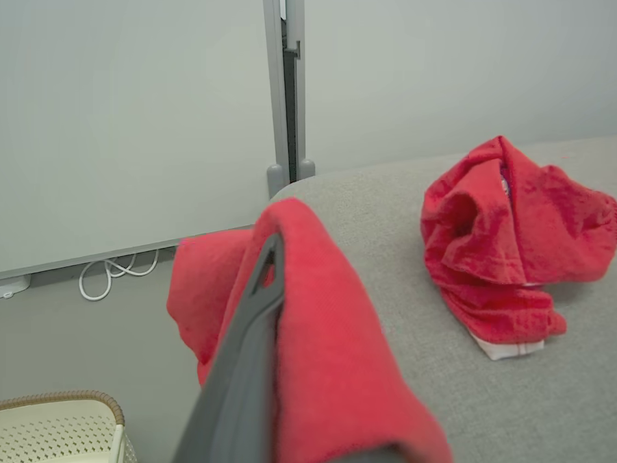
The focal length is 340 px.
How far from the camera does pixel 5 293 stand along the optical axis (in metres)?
0.788

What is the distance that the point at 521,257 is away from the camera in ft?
0.822

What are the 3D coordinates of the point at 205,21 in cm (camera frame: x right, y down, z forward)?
(-19.0, -38.8, 59.5)

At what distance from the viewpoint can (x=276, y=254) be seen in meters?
0.082

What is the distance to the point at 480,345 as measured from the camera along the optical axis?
256mm

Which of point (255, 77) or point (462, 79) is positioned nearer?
point (255, 77)

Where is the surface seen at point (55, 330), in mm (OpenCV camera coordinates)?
(-568, 223, 713)

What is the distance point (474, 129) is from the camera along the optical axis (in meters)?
0.886

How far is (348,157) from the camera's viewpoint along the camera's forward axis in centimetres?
85.1

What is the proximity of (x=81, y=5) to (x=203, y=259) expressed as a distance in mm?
634

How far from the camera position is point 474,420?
22.2 centimetres

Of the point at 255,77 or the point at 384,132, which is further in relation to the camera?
the point at 384,132

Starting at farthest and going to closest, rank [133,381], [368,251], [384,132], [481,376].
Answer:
[384,132] > [133,381] > [368,251] > [481,376]

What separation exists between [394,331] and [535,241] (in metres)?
0.125

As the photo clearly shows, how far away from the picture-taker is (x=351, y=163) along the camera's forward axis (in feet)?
2.825

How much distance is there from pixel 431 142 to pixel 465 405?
0.771 meters

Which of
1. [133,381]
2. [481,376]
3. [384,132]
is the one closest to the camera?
[481,376]

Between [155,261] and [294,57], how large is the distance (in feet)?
2.034

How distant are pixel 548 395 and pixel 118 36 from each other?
76.2cm

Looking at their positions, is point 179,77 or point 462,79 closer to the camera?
point 179,77

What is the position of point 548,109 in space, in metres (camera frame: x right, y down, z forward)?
(0.644, -0.328, 0.903)

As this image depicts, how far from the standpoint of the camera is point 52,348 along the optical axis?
0.676 metres

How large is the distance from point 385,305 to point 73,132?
683 millimetres
